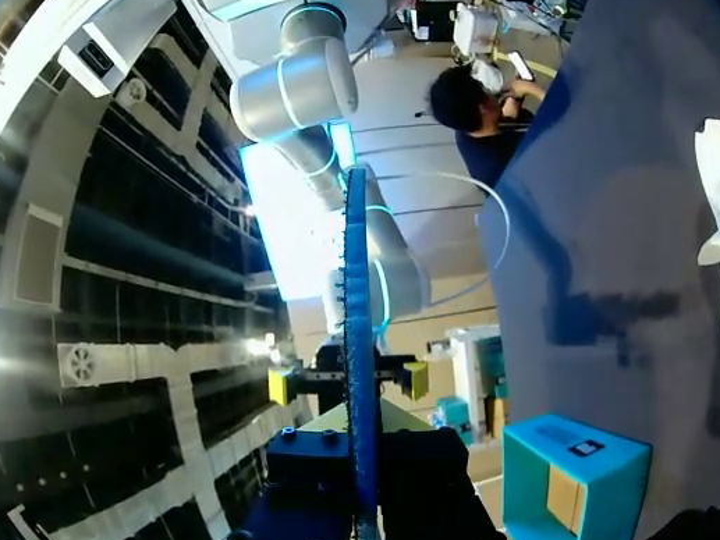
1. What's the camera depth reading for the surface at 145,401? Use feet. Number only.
9.4
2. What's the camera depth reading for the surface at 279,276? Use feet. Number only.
6.2
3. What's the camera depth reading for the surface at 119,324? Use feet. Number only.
9.0
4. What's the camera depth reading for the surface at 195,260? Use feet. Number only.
14.4
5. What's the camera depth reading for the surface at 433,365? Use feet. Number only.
7.1
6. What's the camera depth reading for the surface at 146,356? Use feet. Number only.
10.2
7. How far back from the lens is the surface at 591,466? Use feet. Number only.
0.8
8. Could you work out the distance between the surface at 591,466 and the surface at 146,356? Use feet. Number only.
14.5
